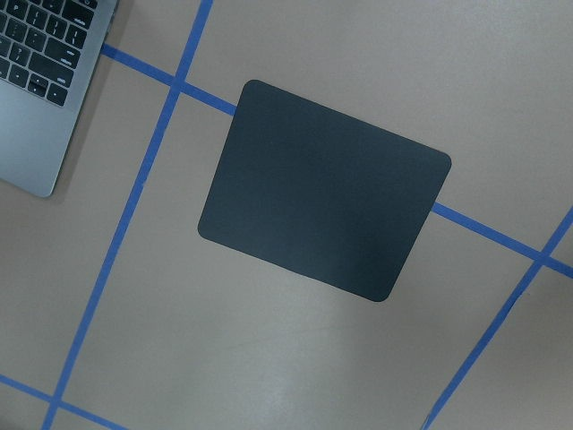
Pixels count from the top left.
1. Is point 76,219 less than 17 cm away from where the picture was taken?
nope
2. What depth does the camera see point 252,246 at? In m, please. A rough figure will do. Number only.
0.42
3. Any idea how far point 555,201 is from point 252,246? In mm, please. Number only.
298
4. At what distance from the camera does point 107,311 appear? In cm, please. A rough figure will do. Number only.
45
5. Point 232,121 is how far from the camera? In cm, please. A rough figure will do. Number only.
39
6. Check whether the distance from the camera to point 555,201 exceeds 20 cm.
yep
